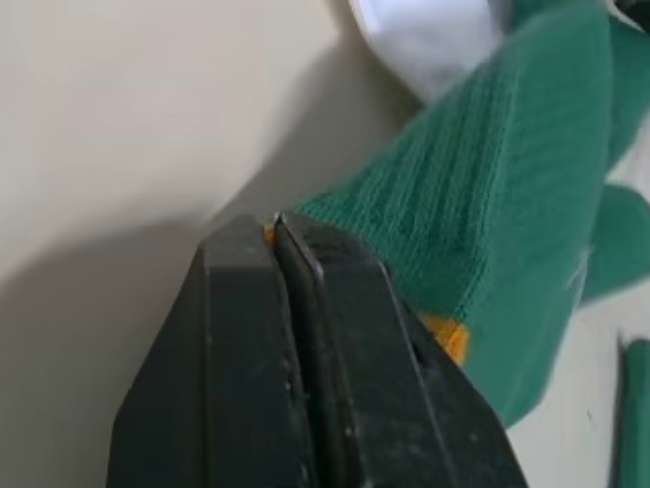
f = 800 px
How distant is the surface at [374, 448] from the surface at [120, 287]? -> That's roughly 4.2 cm.
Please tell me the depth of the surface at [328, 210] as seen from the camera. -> Roughly 11.7 cm from the viewpoint.
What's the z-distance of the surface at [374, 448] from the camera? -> That's 6.1 cm.
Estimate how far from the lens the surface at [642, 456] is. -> It's about 24.9 cm away.
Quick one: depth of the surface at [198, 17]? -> Close to 11.2 cm.
